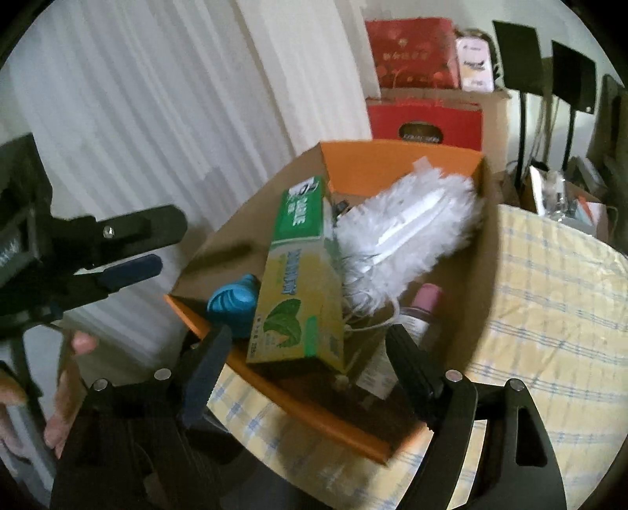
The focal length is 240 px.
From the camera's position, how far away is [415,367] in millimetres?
75

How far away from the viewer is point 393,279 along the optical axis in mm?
221

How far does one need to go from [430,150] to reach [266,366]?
0.909 ft

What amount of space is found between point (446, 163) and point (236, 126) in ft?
1.004

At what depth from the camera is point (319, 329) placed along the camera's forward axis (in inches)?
5.79

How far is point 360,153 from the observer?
0.988 feet

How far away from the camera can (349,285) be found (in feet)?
0.754

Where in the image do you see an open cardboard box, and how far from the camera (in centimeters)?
(487, 243), 16.7 centimeters

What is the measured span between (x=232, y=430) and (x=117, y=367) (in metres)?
0.337

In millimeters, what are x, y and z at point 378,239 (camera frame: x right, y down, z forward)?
(68, -20, 224)

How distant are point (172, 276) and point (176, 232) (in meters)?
0.373

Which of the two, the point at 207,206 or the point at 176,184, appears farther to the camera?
the point at 207,206

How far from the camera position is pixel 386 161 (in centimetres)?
28.6

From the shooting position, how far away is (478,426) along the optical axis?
0.126 metres

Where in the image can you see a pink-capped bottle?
(424, 306)

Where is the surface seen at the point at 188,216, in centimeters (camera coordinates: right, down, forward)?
(-21.3, -7.8, 38.7)

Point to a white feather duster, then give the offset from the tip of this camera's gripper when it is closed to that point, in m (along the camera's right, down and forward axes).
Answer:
(408, 228), offset (0.095, -0.067, 0.087)

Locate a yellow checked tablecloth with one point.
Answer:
(550, 314)

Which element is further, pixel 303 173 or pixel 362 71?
pixel 362 71

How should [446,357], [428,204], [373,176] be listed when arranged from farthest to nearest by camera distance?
1. [373,176]
2. [428,204]
3. [446,357]

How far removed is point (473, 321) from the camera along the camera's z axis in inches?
5.29
